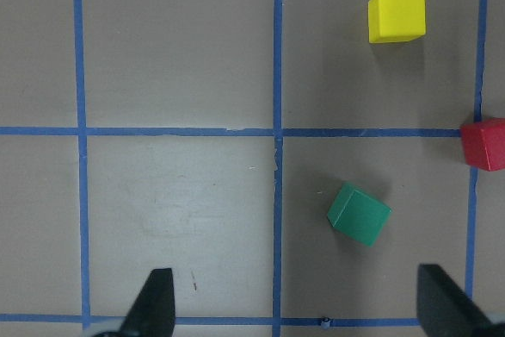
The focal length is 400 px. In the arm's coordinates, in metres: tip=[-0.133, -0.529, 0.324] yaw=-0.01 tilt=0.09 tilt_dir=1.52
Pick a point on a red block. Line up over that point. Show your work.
Red block: pixel (495, 144)
Going straight down, the gripper lands at: (273, 173)
Error right in the picture ≈ 0.243 m
Error up in the picture ≈ 0.032 m
Picture right, in the arm's axes = (cos(yaw), sin(yaw)) = (cos(-0.01), sin(-0.01)) = (1.000, -0.010)
Picture up, in the arm's axes = (-sin(yaw), cos(yaw)) = (0.010, 1.000)
Move = error right · picture right + error up · picture up = 0.243 · (1.000, -0.010) + 0.032 · (0.010, 1.000) = (0.243, 0.030) m
Goal = tip + move = (-0.133, -0.529) + (0.243, 0.030) = (0.110, -0.499) m
Distance to move = √(0.243² + 0.030²) = 0.245 m
Lined up already (within 0.02 m)? 0.245 ≥ 0.02, so no
